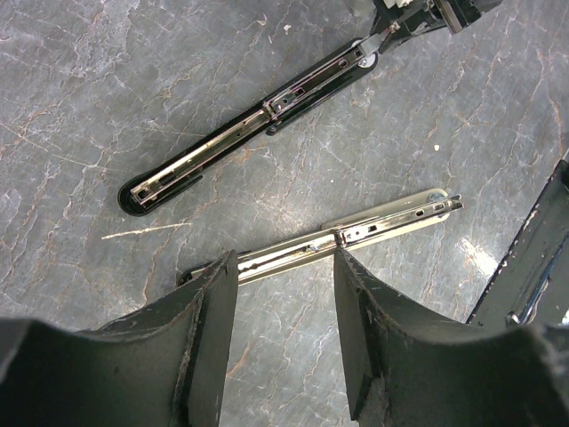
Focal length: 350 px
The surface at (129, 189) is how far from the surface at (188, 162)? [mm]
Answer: 48 mm
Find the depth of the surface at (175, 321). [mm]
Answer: 77 mm
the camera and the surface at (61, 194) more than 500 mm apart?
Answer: no
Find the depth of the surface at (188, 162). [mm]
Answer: 274 mm
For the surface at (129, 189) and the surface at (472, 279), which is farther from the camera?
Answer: the surface at (472, 279)
